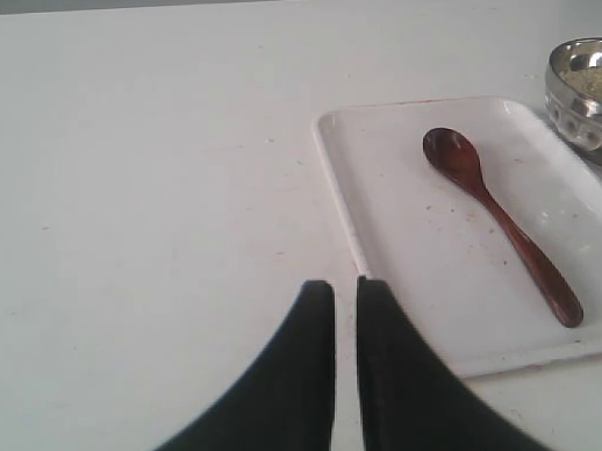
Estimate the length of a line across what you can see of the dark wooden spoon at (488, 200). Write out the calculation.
Physical size: about 18.9 cm
Opposite edges: (431, 130), (583, 315)
Size in pixels = sqrt((583 - 431)^2 + (315 - 130)^2) = 239 px
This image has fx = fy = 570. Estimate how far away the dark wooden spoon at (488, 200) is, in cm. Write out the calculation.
Distance from the camera = focal length * physical size / size in pixels = 570 * 18.9 / 239 = 45.1 cm
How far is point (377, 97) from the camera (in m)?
0.57
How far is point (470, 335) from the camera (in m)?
0.35
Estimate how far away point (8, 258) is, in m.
0.39
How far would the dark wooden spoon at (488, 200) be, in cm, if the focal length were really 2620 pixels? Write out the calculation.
Distance from the camera = focal length * physical size / size in pixels = 2620 * 18.9 / 239 = 207.2 cm
